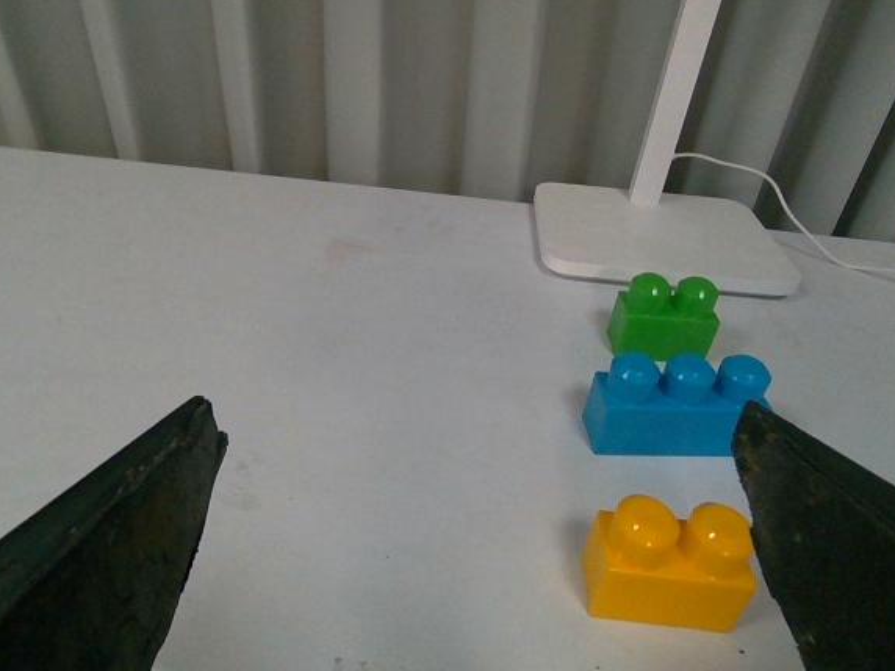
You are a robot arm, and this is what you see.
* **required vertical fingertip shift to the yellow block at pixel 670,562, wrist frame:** down by 15.4 centimeters
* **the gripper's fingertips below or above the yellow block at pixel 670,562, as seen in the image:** above
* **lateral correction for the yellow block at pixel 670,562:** right
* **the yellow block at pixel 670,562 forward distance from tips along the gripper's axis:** 9.0 centimeters
